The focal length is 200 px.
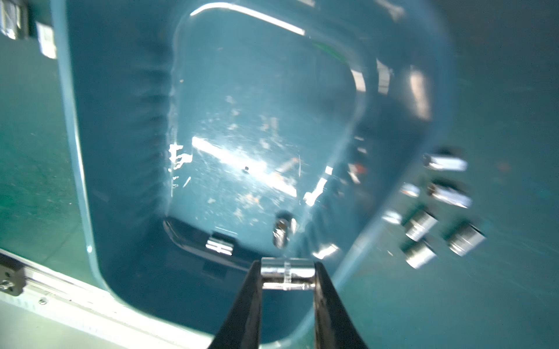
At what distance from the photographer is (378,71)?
133 mm

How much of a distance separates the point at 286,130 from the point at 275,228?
0.092m

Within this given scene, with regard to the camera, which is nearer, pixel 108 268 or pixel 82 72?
pixel 82 72

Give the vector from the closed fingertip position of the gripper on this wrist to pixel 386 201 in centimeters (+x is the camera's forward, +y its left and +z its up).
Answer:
(0.9, -5.7, 3.4)

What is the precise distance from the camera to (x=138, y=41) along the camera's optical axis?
0.379 ft

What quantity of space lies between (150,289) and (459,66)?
11.35 inches

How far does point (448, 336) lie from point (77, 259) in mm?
475

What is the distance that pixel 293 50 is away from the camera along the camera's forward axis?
5.16 inches

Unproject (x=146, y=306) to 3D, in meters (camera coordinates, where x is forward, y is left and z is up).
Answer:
(0.166, 0.112, -0.109)

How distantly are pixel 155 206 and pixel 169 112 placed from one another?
0.089 metres

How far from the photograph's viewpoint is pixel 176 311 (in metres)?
0.171

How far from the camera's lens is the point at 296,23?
0.125 meters

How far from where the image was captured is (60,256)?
250 millimetres

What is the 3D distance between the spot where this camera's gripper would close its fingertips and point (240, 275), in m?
0.133

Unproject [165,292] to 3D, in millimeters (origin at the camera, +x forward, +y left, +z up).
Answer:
(179, 103, -106)

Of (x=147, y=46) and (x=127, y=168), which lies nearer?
(x=147, y=46)

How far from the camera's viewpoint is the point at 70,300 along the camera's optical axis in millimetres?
292

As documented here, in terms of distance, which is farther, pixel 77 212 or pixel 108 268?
pixel 77 212

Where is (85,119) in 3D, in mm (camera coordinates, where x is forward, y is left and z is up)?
(105, 104, 24)

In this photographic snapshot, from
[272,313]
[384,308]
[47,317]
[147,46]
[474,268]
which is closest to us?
[147,46]

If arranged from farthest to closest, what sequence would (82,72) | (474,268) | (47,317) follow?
1. (47,317)
2. (474,268)
3. (82,72)

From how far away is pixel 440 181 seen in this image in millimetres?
162

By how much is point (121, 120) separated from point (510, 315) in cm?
41.2

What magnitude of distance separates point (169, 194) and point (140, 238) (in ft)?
0.150

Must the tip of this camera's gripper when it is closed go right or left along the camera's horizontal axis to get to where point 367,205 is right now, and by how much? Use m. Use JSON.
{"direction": "right", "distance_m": 0.053}

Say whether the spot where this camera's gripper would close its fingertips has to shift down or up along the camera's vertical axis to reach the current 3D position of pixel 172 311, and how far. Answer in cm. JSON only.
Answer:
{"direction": "down", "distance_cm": 6.6}

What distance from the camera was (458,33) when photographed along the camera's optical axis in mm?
121
